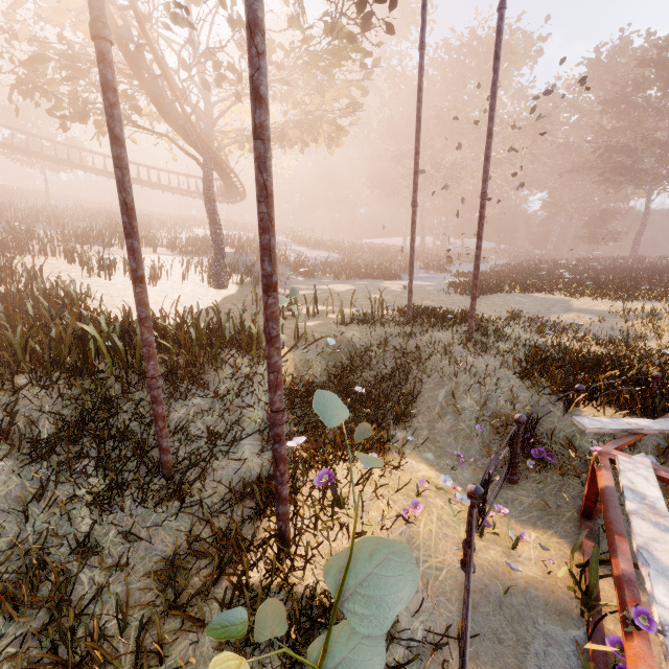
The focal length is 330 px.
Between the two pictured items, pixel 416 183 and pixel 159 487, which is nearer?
pixel 159 487

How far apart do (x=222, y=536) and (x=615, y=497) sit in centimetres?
437

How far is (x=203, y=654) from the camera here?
2.93m

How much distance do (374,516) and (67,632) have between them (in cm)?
325

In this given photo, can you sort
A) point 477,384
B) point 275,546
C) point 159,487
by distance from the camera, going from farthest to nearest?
1. point 477,384
2. point 159,487
3. point 275,546

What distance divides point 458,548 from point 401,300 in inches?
521

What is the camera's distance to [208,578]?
375 cm

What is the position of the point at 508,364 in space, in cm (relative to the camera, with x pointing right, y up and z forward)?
(408, -70, 785)

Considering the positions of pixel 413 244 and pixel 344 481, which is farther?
pixel 413 244

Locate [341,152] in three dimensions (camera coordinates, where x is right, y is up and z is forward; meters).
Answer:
(1.18, 31.71, 58.16)

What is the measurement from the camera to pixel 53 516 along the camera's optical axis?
4277 mm

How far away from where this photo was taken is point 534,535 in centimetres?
448

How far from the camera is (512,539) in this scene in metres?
4.12

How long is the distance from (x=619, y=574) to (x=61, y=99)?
20.7m

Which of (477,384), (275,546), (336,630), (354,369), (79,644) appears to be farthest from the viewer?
(354,369)

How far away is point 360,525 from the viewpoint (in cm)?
399

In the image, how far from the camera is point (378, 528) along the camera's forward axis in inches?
158

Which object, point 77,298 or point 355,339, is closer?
point 355,339

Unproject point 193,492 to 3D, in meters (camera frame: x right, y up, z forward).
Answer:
(-2.06, -2.32, 4.91)

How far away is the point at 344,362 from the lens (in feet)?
31.3

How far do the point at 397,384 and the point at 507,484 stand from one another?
3.14 m

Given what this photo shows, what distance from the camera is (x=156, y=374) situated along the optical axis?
4535 mm

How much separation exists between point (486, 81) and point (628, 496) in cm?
6963
